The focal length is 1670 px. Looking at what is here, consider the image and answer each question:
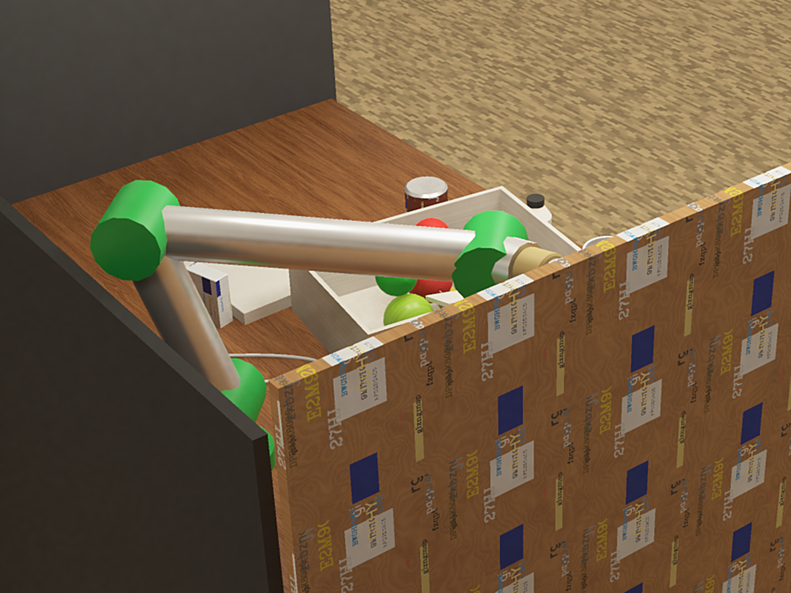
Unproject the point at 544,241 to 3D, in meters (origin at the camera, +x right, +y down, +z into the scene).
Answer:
(0.244, -0.090, 2.735)

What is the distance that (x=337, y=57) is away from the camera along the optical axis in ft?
17.538

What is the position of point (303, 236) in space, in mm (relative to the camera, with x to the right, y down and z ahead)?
(-123, -80, 2229)

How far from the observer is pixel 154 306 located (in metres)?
2.236

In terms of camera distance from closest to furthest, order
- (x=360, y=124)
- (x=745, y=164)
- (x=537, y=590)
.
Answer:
(x=537, y=590) → (x=360, y=124) → (x=745, y=164)

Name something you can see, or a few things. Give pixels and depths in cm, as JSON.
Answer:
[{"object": "box", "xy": [212, 292], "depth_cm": 268.6}]

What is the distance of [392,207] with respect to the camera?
304.1cm

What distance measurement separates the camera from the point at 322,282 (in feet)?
8.510

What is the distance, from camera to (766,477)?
94.08 inches

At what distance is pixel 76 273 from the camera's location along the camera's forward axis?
7.228 ft

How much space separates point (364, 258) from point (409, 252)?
6.3 centimetres

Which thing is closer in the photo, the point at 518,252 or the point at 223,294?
the point at 518,252

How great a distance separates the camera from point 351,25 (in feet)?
18.253

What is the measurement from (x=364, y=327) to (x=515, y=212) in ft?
1.475

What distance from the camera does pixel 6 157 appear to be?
306.6 cm

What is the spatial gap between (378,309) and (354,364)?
36.44 inches

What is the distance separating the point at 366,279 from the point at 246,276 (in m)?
0.204

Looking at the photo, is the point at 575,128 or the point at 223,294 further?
the point at 575,128
